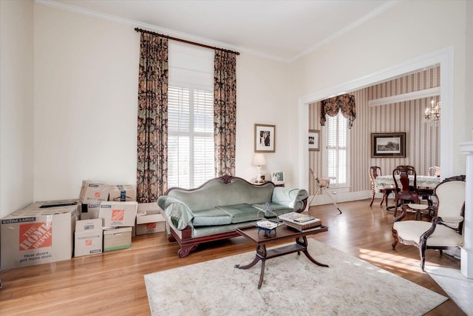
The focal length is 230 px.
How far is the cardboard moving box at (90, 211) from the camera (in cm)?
362.5
